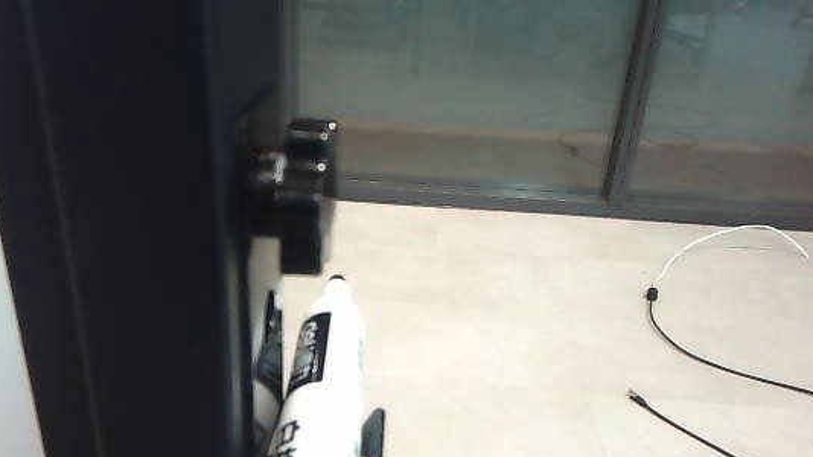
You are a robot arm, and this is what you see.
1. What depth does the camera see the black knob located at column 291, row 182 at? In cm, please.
9.2 cm
